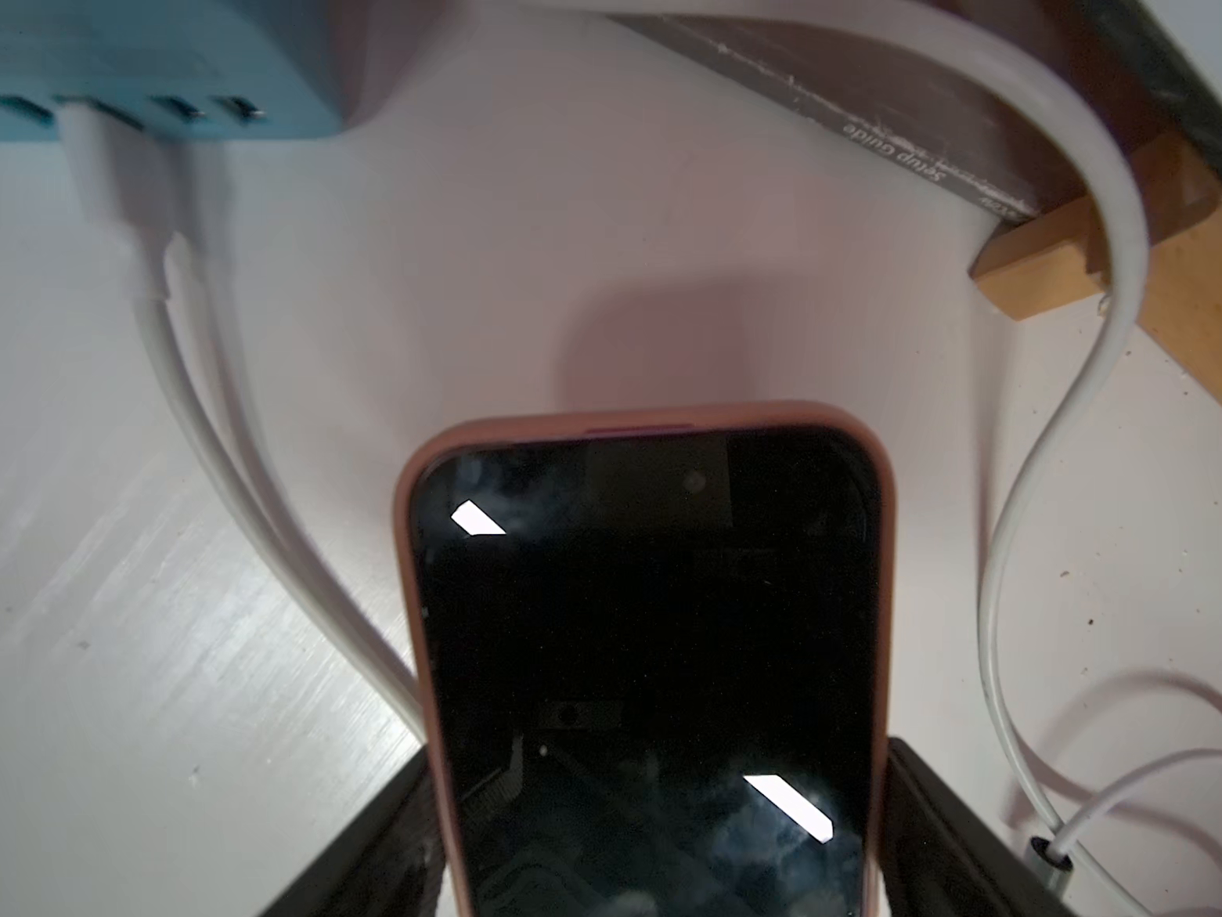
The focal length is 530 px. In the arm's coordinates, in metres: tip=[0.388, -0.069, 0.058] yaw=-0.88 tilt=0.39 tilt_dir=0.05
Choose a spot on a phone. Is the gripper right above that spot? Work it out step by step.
Phone: at (649, 562)
Where the gripper would land: (663, 764)
Offset right in the picture ≈ -0.005 m
Offset up in the picture ≈ 0.039 m
Picture right, in the arm's axes = (cos(yaw), sin(yaw)) = (cos(-0.88), sin(-0.88)) = (0.637, -0.771)
Picture up, in the arm's axes = (-sin(yaw), cos(yaw)) = (0.771, 0.637)
Move = offset right · picture right + offset up · picture up = -0.005 · (0.637, -0.771) + 0.039 · (0.771, 0.637) = (0.027, 0.029) m
New position = tip + move = (0.388, -0.069) + (0.027, 0.029) = (0.415, -0.040) m
Length of the move = √(0.027² + 0.029²) = 0.040 m
Lined up (within 0.02 m)? 0.040 ≥ 0.02, so no
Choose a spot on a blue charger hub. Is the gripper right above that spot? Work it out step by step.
Blue charger hub: at (200, 70)
Where the gripper would land: (663, 764)
Offset right in the picture ≈ -0.068 m
Offset up in the picture ≈ 0.108 m
Picture right, in the arm's axes = (cos(yaw), sin(yaw)) = (cos(-0.88), sin(-0.88)) = (0.637, -0.771)
Picture up, in the arm's axes = (-sin(yaw), cos(yaw)) = (0.771, 0.637)
Move = offset right · picture right + offset up · picture up = -0.068 · (0.637, -0.771) + 0.108 · (0.771, 0.637) = (0.040, 0.121) m
New position = tip + move = (0.388, -0.069) + (0.040, 0.121) = (0.428, 0.052) m
Length of the move = √(0.040² + 0.121²) = 0.127 m
Lined up (within 0.02 m)? 0.127 ≥ 0.02, so no
